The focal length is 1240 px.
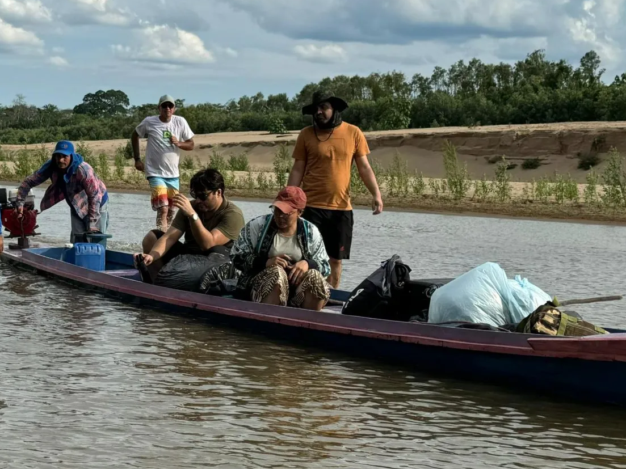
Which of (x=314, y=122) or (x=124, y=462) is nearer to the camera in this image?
(x=124, y=462)

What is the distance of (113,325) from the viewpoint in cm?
1067

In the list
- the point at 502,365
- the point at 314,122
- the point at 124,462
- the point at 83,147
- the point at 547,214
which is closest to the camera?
the point at 124,462

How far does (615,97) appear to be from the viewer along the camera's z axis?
56.6 meters

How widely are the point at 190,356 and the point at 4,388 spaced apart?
70.1 inches

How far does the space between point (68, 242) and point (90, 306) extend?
7.55m

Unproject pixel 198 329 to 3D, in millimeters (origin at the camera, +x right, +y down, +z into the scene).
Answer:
(-974, 805, 10486)

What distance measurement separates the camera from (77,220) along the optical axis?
14329 mm

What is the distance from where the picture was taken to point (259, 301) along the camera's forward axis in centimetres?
993

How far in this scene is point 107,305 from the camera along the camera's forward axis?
1181 centimetres

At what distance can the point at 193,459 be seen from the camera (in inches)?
250

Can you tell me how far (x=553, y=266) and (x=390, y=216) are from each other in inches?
400

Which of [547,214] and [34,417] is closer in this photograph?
[34,417]

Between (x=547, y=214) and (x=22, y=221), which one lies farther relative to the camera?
(x=547, y=214)

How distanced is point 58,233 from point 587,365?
52.7 feet

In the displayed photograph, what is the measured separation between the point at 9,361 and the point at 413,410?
119 inches

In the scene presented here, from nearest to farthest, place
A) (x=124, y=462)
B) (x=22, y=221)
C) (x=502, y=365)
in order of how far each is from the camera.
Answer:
(x=124, y=462)
(x=502, y=365)
(x=22, y=221)

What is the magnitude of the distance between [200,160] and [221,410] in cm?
4327

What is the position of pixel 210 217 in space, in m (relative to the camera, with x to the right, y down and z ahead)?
(-0.92, -0.15, 11.04)

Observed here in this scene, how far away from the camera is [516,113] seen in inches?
2370

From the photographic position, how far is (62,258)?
14184 millimetres

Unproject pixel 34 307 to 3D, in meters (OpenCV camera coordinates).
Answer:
(-2.65, 0.70, 11.63)

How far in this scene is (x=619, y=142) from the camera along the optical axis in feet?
156
